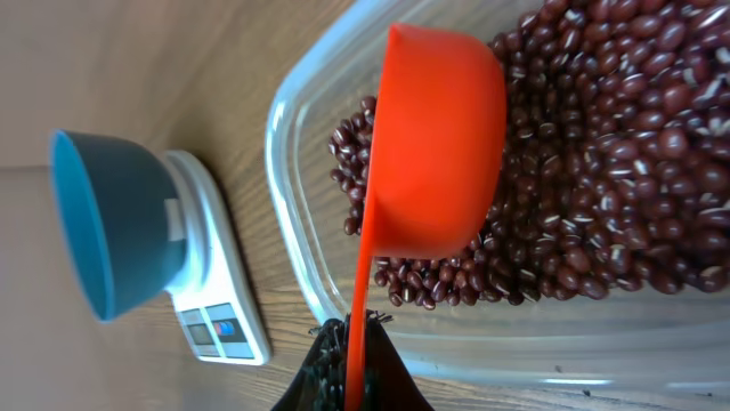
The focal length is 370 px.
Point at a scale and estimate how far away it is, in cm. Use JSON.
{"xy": [209, 290], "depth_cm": 34.5}
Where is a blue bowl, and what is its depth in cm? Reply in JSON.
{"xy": [112, 182], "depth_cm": 26.8}
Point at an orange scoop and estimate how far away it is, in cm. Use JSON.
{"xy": [441, 96], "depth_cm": 9.2}
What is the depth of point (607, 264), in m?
0.106
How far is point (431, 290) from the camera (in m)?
0.149
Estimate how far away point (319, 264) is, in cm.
26.4
